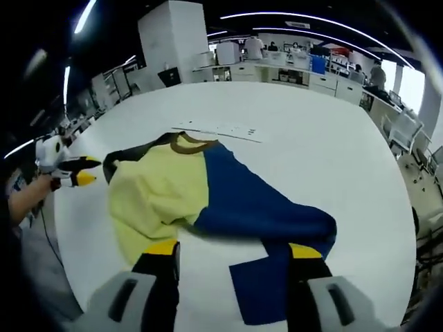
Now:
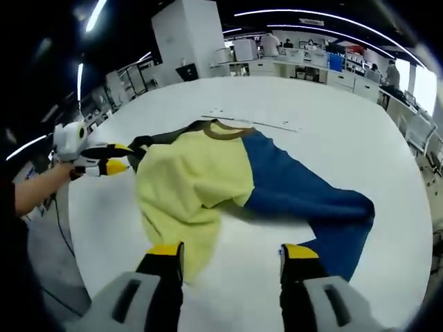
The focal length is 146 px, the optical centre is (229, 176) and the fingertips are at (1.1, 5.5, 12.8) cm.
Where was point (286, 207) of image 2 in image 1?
[237, 225]
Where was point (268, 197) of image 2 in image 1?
[220, 215]
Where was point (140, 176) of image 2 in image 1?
[111, 190]
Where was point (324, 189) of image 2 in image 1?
[281, 205]
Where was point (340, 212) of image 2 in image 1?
[296, 230]
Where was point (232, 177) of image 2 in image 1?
[189, 194]
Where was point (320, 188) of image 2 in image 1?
[276, 204]
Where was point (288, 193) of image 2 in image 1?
[242, 210]
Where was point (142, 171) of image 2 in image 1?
[113, 187]
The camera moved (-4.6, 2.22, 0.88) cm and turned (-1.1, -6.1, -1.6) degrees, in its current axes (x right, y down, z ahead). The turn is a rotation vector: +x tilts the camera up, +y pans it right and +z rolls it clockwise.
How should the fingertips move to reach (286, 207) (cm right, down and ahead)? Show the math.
In image 1: (237, 225)
Lens distortion: too large to triangulate
Depth by eye ≈ 16.8 cm
Right of the camera ≈ 7.1 cm
Down from the camera ≈ 3.8 cm
Offset = (right, down, depth) − fingertips = (7.1, 3.8, 16.8) − (1.1, 5.5, 12.8) = (6.0, -1.7, 4.0) cm
Between the fingers? no
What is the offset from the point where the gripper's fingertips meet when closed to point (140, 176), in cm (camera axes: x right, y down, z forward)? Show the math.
In image 1: (111, 190)
Lens distortion: too large to triangulate
Depth by eye ≈ 22.1 cm
Right of the camera ≈ -15.5 cm
Down from the camera ≈ -0.1 cm
Offset = (right, down, depth) − fingertips = (-15.5, -0.1, 22.1) − (1.1, 5.5, 12.8) = (-16.6, -5.6, 9.3) cm
Between the fingers? no
